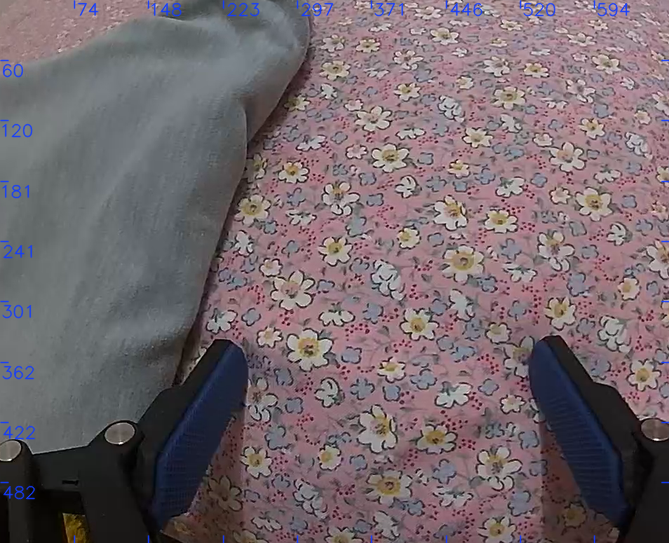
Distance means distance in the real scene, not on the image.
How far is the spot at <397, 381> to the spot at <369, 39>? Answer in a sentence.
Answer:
The straight-line distance between the spot at <397, 381> and the spot at <369, 39> is 16.8 centimetres.
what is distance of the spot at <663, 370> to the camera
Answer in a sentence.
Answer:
Looking through the camera, the spot at <663, 370> is about 11.0 centimetres away.
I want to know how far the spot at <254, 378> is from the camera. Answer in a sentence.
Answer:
The spot at <254, 378> has a depth from the camera of 14.3 centimetres.
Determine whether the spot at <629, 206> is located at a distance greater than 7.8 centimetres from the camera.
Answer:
yes
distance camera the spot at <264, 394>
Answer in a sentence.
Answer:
The picture puts the spot at <264, 394> at a depth of 13.9 centimetres.
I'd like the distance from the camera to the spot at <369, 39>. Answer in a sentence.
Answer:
The camera is separated from the spot at <369, 39> by 20.2 centimetres.
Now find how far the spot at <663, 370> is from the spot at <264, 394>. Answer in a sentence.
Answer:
A straight line from the spot at <264, 394> to the spot at <663, 370> would be 13.1 centimetres long.
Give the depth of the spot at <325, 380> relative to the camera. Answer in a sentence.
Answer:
From where the picture was taken, the spot at <325, 380> is about 13.6 centimetres away.
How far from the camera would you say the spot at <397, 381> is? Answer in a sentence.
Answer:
The distance from the camera to the spot at <397, 381> is 13.0 centimetres.
